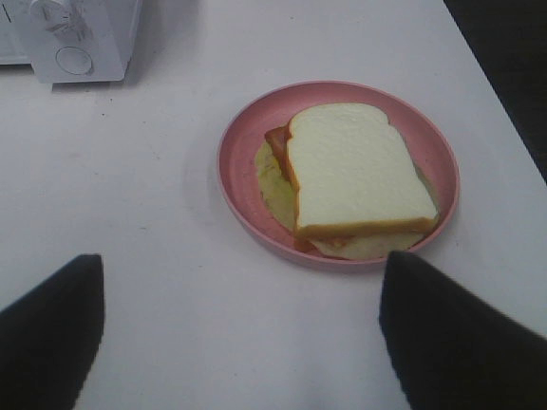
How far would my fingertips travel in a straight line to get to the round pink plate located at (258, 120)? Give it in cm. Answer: 36.6 cm.
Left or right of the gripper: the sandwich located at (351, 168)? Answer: Right.
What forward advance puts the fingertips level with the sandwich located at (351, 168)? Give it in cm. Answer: 26.1 cm.
